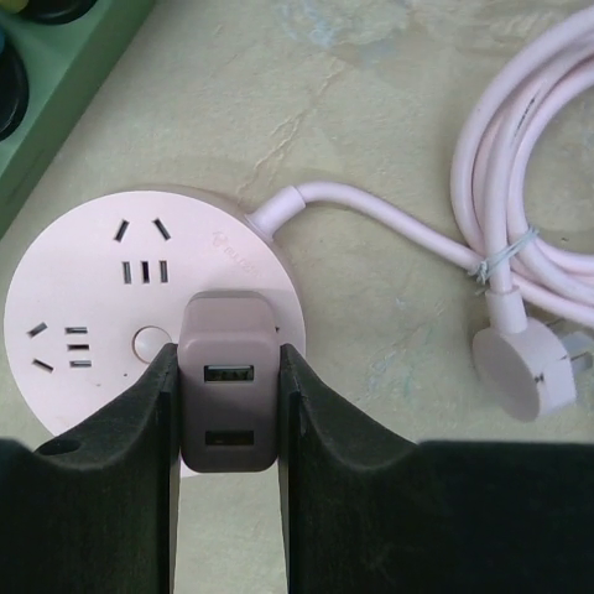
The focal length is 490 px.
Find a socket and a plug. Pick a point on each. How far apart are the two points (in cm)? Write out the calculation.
Socket: at (105, 284), depth ≈ 16.3 cm
Plug: at (229, 347), depth ≈ 12.2 cm
Gap across the image ≈ 4.5 cm
Depth gap = 16.3 - 12.2 = 4.1 cm
Total distance = sqrt(gap across the image^2 + depth gap^2) = sqrt(4.5^2 + 4.1^2) = 6.1 cm
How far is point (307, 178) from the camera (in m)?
0.18
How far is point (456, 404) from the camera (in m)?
0.20
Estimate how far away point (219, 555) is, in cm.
22.9
